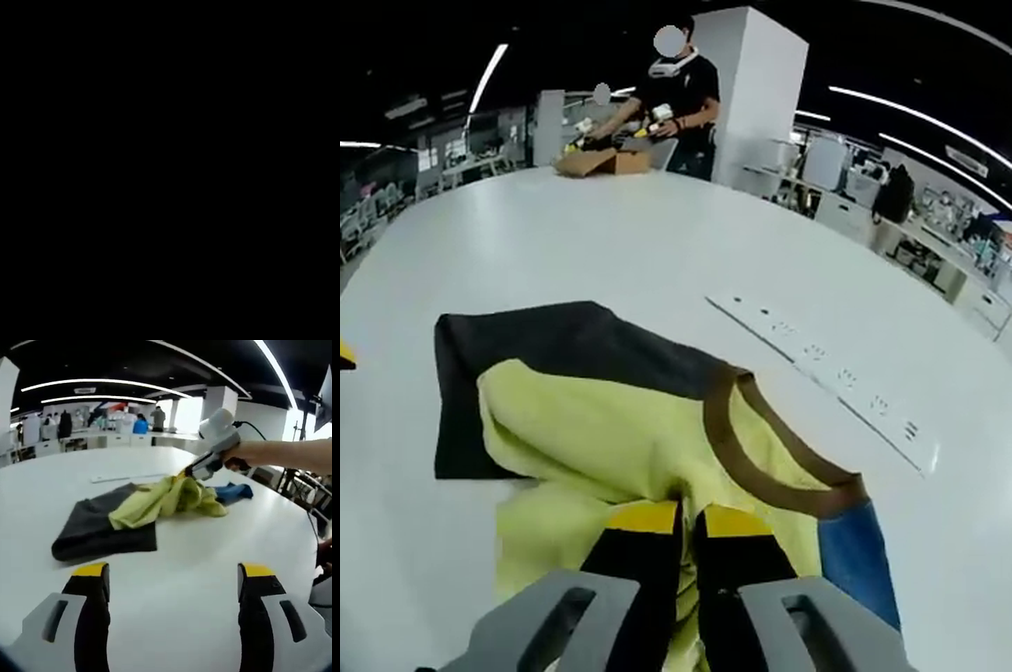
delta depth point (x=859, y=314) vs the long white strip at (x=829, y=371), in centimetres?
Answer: about 10.1 cm
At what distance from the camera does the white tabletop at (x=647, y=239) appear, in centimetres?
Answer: about 45.3 cm
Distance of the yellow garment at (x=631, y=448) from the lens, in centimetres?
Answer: about 15.4 cm
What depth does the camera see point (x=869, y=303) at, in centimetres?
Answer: about 38.6 cm
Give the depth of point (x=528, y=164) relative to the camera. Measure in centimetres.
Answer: about 449.5 cm
